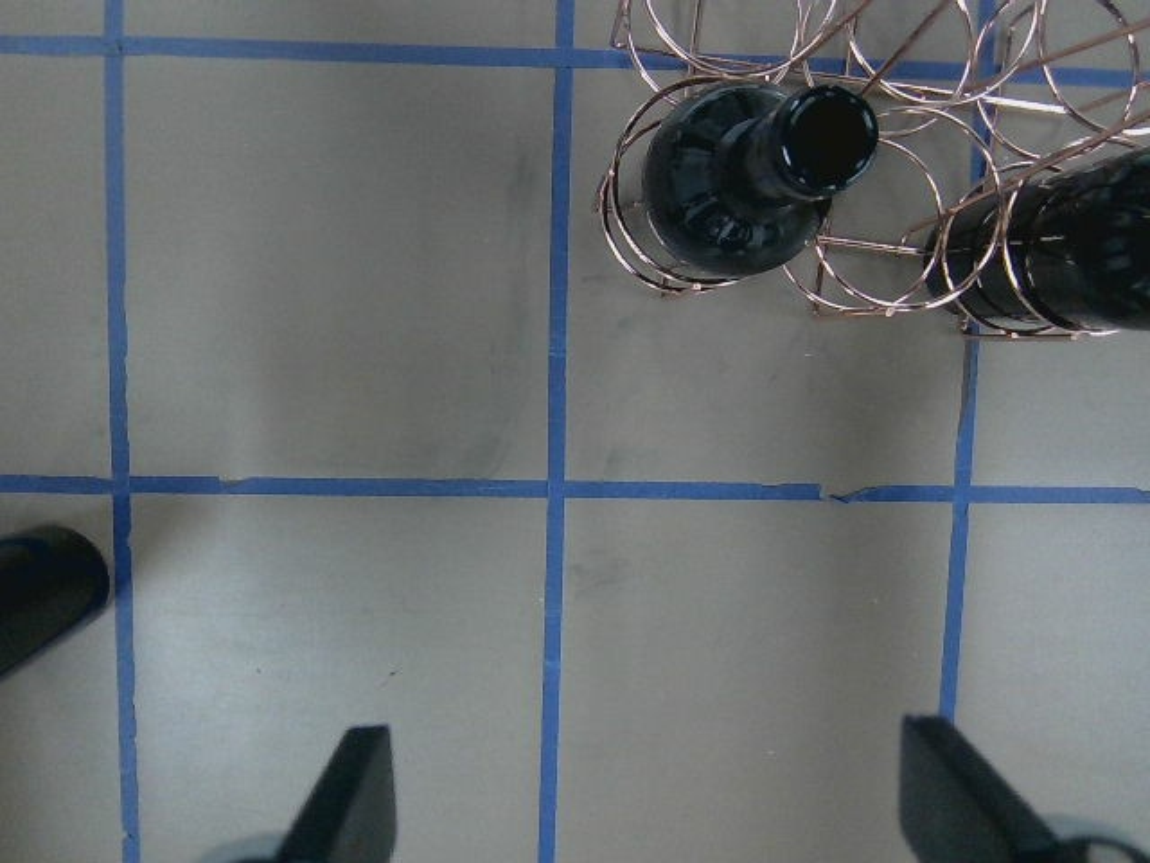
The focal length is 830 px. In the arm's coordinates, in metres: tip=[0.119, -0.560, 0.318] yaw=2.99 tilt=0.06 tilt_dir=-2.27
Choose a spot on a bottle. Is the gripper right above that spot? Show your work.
Bottle: at (744, 169)
Going straight down, the gripper lands at: (583, 512)
Gap right in the image ≈ 0.044 m
Gap up in the image ≈ 0.135 m
Image right, in the arm's axes = (cos(yaw), sin(yaw)) = (cos(2.99), sin(2.99)) = (-0.989, 0.151)
Image up, in the arm's axes = (-sin(yaw), cos(yaw)) = (-0.151, -0.989)
Move = gap right × image right + gap up × image up = 0.044 × (-0.989, 0.151) + 0.135 × (-0.151, -0.989) = (-0.064, -0.127) m
Target = tip + move = (0.119, -0.560) + (-0.064, -0.127) = (0.055, -0.687) m
Distance to move = √((-0.064)² + (-0.127)²) = 0.142 m
Lined up (within 0.02 m)? 0.142 ≥ 0.02, so no
